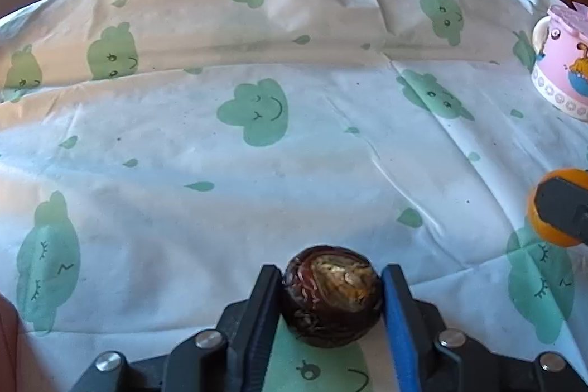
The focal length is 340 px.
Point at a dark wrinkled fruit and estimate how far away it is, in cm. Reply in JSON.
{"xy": [332, 299], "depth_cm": 10.2}
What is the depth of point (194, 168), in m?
0.17
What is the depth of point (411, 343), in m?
0.08
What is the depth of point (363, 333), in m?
0.11
